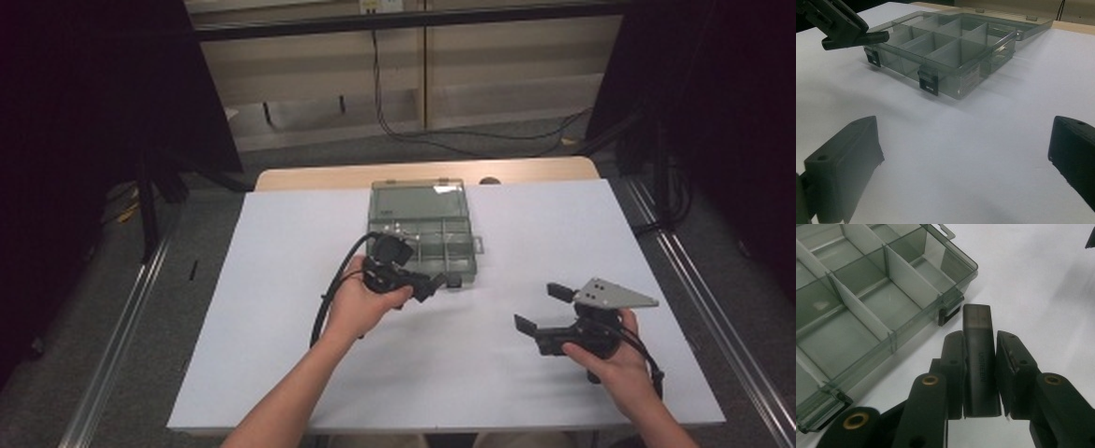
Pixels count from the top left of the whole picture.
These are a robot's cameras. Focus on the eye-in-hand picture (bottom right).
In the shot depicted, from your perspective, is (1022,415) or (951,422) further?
(951,422)

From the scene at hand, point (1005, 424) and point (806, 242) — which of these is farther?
point (806, 242)

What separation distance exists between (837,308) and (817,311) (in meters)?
0.02

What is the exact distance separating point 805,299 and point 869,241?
0.07 metres

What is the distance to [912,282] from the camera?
17.4 cm

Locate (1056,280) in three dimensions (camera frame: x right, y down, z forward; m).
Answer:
(0.144, -0.072, 0.252)

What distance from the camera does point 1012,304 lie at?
222 millimetres

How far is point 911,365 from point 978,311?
0.08 m

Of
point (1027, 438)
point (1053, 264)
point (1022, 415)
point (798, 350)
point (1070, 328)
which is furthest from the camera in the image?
point (1053, 264)

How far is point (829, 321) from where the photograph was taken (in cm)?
17.4

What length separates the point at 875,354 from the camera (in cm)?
13.6

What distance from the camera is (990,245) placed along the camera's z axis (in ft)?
0.83

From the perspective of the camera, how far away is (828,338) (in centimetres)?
16.9

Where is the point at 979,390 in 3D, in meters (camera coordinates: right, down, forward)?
(0.015, 0.024, 0.087)

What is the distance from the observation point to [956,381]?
74 mm

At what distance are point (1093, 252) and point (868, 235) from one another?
318 millimetres

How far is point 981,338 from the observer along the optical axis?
100 millimetres
